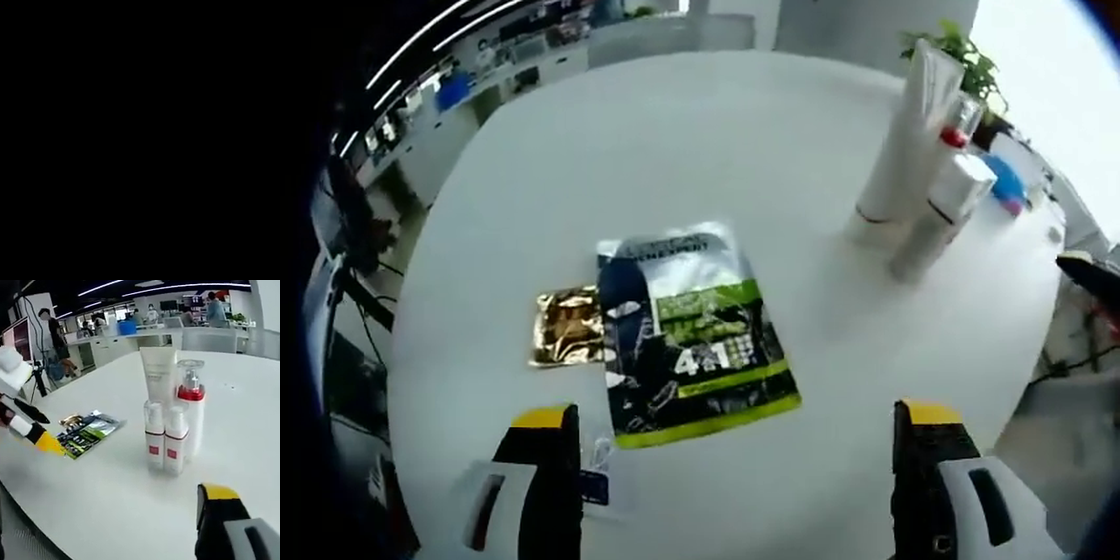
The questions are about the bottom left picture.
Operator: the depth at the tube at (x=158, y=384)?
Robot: 25.4 cm
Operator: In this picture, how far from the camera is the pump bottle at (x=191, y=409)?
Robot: 23.6 cm
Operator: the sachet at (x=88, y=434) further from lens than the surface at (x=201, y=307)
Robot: No
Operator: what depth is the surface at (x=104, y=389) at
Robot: 63.5 cm
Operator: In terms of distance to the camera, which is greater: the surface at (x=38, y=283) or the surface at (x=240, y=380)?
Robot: The surface at (x=38, y=283)
